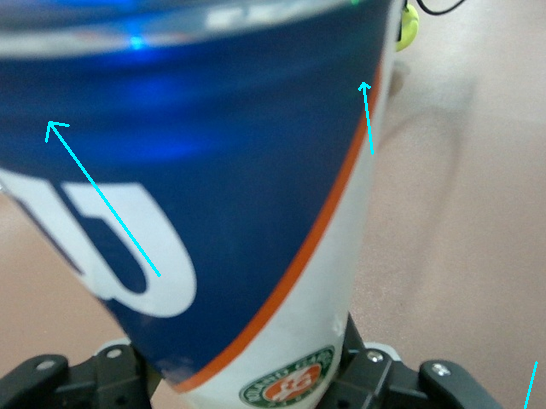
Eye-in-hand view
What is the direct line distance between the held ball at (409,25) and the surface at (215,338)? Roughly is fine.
56 cm.

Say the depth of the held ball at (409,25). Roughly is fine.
49 cm.

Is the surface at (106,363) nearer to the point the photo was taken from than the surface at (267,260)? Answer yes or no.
No.

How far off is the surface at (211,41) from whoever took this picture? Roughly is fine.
5 cm.

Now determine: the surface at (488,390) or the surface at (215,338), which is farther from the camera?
The surface at (488,390).

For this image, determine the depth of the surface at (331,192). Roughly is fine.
8 cm.

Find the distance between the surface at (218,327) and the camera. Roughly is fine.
8 cm.

